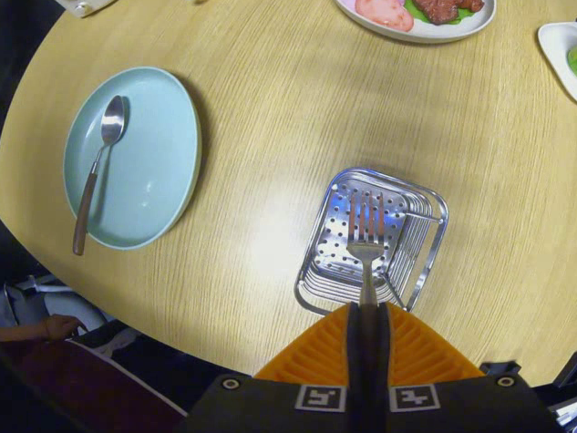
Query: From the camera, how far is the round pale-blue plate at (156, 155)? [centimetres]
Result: 29 centimetres
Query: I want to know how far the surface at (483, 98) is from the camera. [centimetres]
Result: 23 centimetres
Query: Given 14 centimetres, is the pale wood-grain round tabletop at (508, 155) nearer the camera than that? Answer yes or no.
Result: no
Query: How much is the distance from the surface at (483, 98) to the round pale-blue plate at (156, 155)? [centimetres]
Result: 34 centimetres
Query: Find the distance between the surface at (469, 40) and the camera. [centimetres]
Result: 22 centimetres
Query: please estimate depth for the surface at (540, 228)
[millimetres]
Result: 226 millimetres
